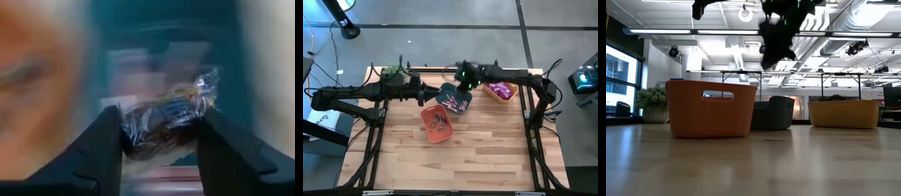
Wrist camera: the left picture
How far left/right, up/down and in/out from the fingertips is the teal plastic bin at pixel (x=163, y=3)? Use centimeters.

right by 2.1, up by 1.1, forward by 20.7

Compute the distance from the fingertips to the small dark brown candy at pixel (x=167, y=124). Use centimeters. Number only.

1.8

